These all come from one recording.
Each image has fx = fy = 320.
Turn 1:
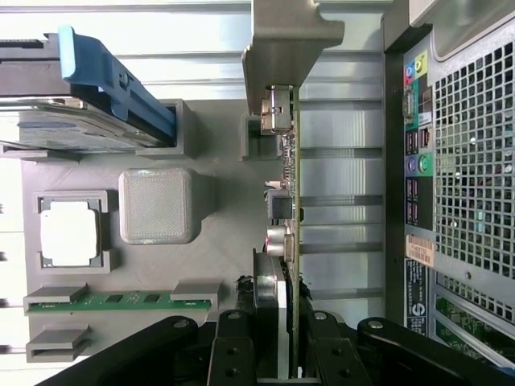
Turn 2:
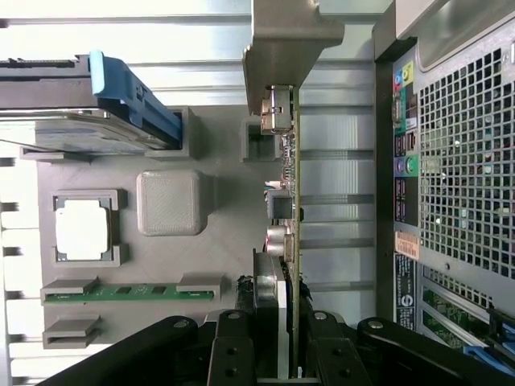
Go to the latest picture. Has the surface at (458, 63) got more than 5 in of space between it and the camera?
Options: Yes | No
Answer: Yes
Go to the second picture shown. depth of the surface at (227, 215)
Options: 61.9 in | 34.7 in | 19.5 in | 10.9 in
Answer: 10.9 in
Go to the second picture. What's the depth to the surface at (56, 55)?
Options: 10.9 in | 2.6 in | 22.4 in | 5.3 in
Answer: 10.9 in
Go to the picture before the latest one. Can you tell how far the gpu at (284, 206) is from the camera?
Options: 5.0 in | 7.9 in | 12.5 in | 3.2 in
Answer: 5.0 in
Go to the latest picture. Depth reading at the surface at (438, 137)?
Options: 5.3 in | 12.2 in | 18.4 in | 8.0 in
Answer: 8.0 in
